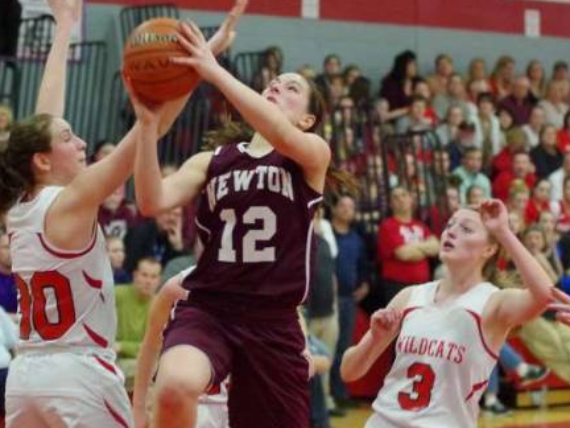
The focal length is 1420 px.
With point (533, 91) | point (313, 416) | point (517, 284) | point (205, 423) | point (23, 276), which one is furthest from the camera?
point (533, 91)

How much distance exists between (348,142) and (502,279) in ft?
25.8

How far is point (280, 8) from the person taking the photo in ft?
54.7

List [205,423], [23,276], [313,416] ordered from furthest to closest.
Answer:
[313,416] → [205,423] → [23,276]

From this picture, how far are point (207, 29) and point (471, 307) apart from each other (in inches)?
398

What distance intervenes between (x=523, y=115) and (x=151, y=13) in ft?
15.3

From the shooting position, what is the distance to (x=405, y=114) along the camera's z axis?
15.6 metres

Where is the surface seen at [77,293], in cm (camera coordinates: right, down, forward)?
(-69, 26, 473)

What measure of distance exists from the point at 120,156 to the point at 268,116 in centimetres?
54

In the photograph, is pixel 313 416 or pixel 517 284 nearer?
pixel 517 284

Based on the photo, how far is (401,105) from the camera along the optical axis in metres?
16.2

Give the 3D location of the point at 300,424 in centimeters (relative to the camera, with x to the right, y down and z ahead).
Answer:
(5, 75, 511)

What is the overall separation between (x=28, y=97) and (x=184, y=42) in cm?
978

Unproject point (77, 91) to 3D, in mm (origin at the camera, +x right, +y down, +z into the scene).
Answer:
(-2099, -1233, 14376)

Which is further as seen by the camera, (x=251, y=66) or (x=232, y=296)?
(x=251, y=66)

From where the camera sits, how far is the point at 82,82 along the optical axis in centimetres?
1486

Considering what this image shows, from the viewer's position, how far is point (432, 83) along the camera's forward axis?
16.4 meters

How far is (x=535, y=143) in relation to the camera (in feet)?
53.9

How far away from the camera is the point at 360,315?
13.1m

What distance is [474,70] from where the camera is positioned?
17189 millimetres

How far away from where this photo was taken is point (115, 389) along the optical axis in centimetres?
468

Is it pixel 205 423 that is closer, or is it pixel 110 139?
pixel 205 423

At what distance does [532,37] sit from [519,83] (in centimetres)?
213
